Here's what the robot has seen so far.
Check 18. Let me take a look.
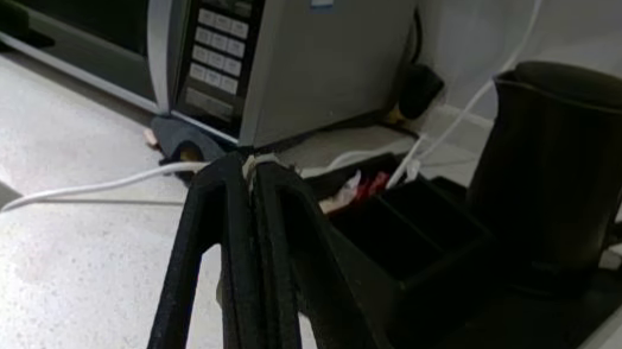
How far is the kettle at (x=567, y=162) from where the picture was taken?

Around 712mm.

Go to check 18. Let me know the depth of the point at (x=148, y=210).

Around 727mm.

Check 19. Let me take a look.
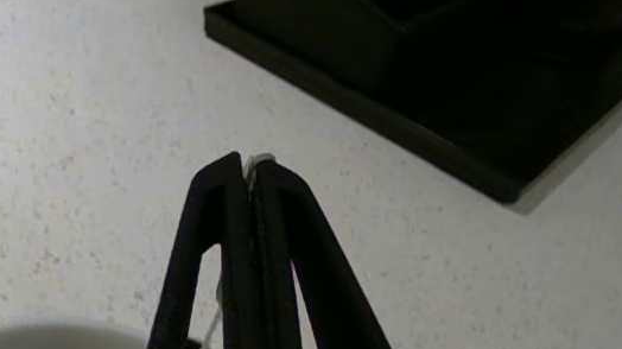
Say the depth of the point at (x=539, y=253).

Around 434mm.

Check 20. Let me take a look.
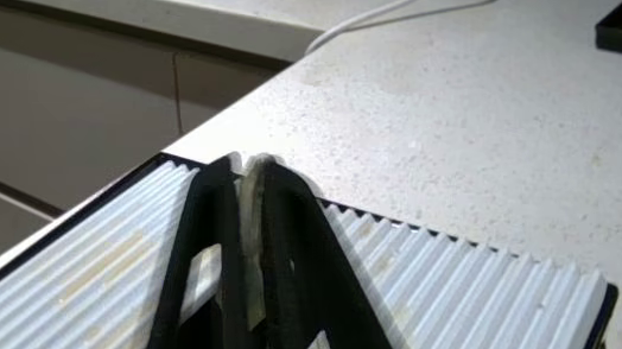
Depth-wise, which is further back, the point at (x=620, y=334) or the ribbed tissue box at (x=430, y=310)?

The point at (x=620, y=334).

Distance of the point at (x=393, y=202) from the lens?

Around 490mm.

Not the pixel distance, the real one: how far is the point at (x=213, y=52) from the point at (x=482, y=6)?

Around 274mm.

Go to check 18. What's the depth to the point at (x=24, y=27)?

Around 985mm.

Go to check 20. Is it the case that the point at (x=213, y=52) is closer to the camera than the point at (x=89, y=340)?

No.

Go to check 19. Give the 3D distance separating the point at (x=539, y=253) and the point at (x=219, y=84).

Around 212mm.

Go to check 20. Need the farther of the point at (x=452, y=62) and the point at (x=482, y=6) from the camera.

The point at (x=482, y=6).

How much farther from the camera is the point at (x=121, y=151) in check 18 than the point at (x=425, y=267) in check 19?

440mm.

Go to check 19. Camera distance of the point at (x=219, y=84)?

Around 494mm.

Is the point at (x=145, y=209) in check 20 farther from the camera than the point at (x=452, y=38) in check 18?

No.

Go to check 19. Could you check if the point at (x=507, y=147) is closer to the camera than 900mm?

Yes.

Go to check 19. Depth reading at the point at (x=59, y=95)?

Around 437mm.

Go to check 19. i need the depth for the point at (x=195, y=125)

Around 448mm.

